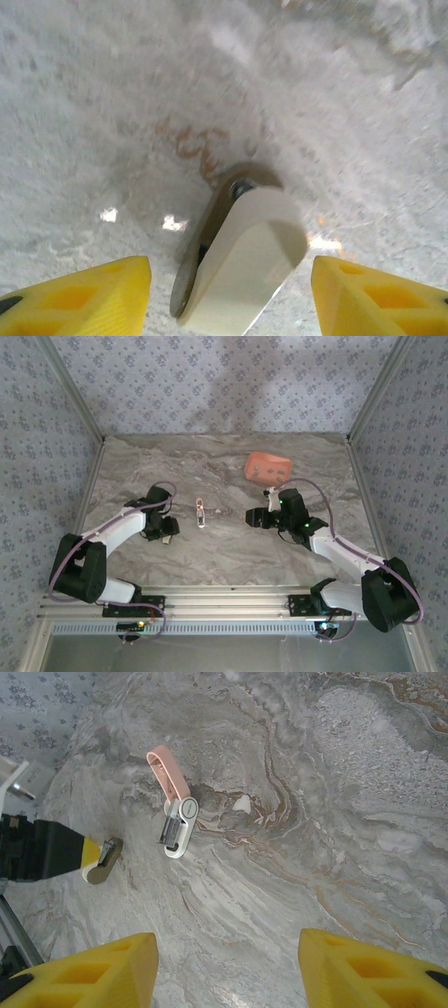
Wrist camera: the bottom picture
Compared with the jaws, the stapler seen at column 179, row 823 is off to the left.
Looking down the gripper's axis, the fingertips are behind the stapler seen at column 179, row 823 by 7.9 in.
